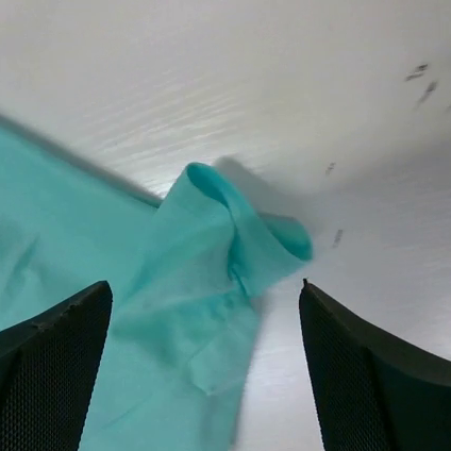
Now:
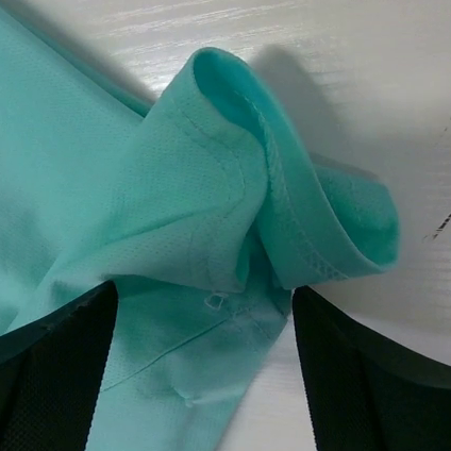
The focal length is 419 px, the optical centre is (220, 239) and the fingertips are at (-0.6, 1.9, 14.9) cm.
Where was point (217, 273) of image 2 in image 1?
[213, 295]
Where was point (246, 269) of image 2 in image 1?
[229, 288]
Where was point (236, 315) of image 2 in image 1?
[229, 322]
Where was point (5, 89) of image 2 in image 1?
[64, 206]
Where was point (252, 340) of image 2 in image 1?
[242, 339]
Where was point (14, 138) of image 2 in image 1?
[71, 236]
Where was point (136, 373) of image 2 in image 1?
[170, 380]
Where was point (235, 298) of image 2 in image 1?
[226, 310]
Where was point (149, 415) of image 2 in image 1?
[183, 408]
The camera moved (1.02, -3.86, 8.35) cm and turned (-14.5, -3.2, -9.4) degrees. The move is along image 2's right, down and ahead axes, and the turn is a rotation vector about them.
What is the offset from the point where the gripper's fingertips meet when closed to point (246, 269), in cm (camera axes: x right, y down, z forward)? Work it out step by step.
Match in image 1: (229, 288)
Lens distortion: small
Without the rotation = (229, 288) rotated by (14.5, 3.2, 9.4) degrees = (253, 185)
Disparity in y = 185 - 269 = -84 px
Pixels from centre = 185 - 239 = -54 px
Depth = (focal length · move down - pixels from centre · move ahead) / disparity = (419 · (-3.86) - (-54) · 8.35) / (-84) = (-1617.34 - (-450.9)) / (-84) = -1166.44 / (-84) = 13.9 cm
Right of the camera = (x - centre x) · depth / focal length = (246 - 220) · 13.9 / 419 = 0.9 cm
Down from the camera = (y - centre y) · depth / focal length = (269 - 239) · 13.9 / 419 = 1.0 cm
Offset = (right, down, depth) - fingertips = (0.9, 1.0, 13.9) - (-0.6, 1.9, 14.9) = (1.5, -0.9, -1.0) cm
Between the fingers? maybe
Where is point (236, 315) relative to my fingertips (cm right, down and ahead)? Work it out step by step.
Match in image 1: (229, 322)
Lens distortion: small
Without the rotation = (229, 322) rotated by (14.5, 3.2, 9.4) degrees = (247, 218)
Disparity in y = 218 - 315 = -97 px
Pixels from centre = 218 - 239 = -21 px
Depth = (focal length · move down - pixels from centre · move ahead) / disparity = (419 · (-3.86) - (-21) · 8.35) / (-97) = (-1617.34 - (-175.35)) / (-97) = -1441.99 / (-97) = 14.9 cm
Right of the camera = (x - centre x) · depth / focal length = (236 - 220) · 14.9 / 419 = 0.6 cm
Down from the camera = (y - centre y) · depth / focal length = (315 - 239) · 14.9 / 419 = 2.7 cm
Offset = (right, down, depth) - fingertips = (0.6, 2.7, 14.9) - (-0.6, 1.9, 14.9) = (1.2, 0.8, 0.0) cm
Between the fingers? yes
